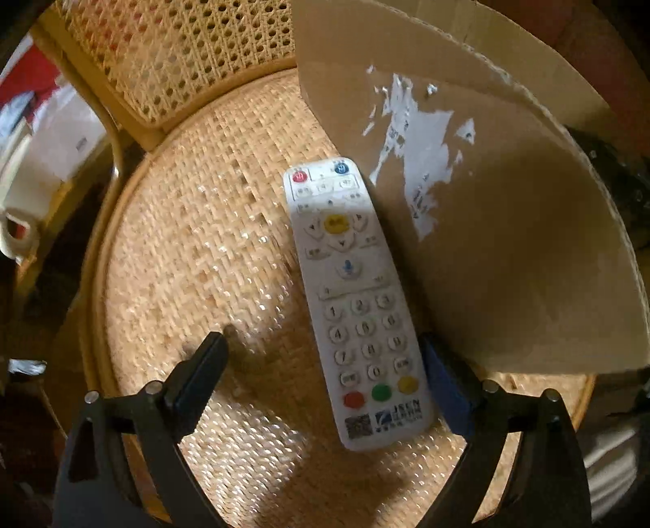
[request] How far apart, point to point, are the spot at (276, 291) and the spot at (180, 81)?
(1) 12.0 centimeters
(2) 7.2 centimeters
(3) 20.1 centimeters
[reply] (3) 20.1 centimeters
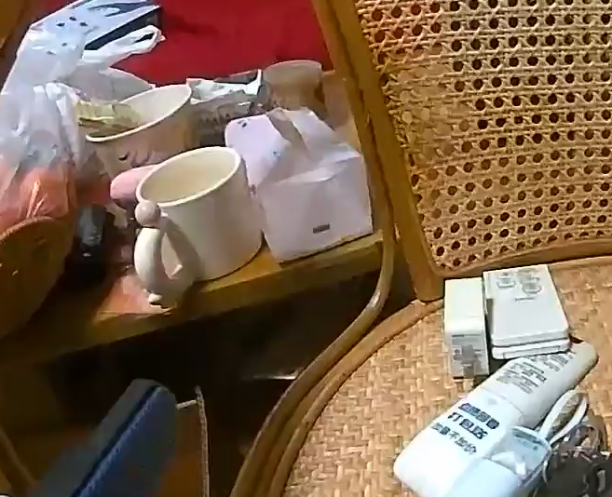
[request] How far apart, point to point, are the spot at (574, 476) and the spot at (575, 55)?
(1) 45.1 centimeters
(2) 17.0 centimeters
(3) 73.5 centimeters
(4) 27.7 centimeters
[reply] (4) 27.7 centimeters
